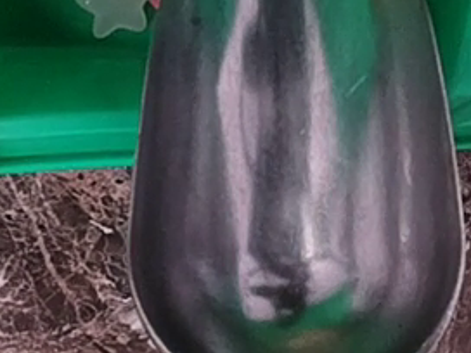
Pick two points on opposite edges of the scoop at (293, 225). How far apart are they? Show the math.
Physical size ~ 5.1 cm
Edge pixels: (132, 225), (461, 225)
Apparent size = 461 - 132 = 329 px
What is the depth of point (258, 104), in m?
0.086
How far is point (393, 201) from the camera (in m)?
0.085
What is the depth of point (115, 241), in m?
0.188
